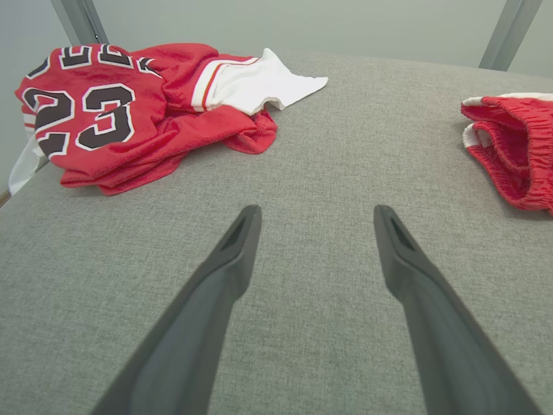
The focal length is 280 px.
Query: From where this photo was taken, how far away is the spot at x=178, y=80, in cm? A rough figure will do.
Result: around 27 cm
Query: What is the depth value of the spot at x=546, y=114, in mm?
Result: around 167 mm
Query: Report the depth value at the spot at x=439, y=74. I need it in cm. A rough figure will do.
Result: around 34 cm
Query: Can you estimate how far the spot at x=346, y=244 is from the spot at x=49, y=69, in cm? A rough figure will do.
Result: around 29 cm
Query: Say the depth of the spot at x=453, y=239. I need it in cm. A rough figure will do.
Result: around 18 cm
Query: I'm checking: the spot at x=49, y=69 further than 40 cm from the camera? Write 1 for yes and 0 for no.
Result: 0
